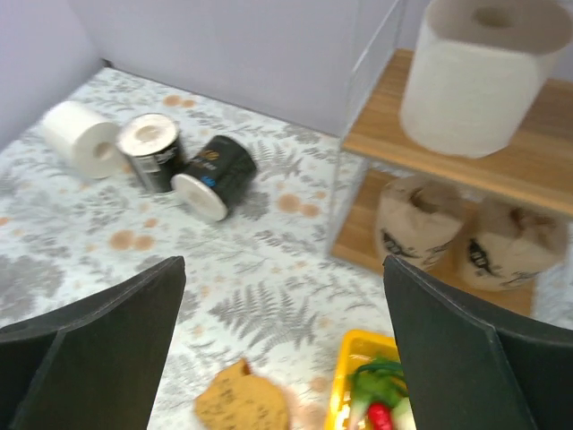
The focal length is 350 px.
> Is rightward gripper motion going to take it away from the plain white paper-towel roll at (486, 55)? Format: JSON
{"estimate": false}
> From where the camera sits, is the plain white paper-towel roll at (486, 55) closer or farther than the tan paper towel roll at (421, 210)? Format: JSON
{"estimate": "closer"}
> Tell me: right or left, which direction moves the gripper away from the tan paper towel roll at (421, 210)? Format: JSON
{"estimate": "left"}
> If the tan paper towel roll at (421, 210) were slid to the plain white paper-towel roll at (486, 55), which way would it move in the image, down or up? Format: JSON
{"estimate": "up"}
